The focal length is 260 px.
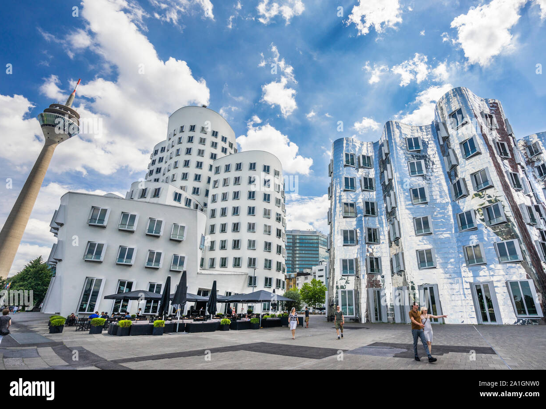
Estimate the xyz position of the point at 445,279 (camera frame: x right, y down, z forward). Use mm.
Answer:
(17994, 7853, 27187)

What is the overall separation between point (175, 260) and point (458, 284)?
32.6 meters

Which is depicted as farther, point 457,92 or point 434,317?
point 457,92

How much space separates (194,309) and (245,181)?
26722 millimetres

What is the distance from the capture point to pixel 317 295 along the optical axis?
7131 centimetres

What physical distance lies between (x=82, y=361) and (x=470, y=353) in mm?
13126

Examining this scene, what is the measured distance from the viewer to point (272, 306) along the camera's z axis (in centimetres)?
4644

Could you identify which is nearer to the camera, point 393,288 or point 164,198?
point 393,288

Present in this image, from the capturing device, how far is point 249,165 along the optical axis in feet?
181

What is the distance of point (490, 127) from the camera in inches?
1198

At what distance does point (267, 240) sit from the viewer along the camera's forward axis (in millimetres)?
49944

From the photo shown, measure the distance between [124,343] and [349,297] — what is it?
25.3 meters

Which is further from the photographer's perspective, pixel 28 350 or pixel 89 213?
pixel 89 213

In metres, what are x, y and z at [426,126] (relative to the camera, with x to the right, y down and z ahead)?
(20.60, -10.46, 34.99)

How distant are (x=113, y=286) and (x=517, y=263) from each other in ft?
135

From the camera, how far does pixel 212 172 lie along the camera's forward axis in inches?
2292

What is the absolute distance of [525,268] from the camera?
23304 mm

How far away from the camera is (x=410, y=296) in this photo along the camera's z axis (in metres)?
28.0

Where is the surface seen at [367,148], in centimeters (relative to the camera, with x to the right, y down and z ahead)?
(1409, -841, 3899)

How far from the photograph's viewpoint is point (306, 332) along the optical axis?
773 inches

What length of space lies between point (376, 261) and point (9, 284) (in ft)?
250
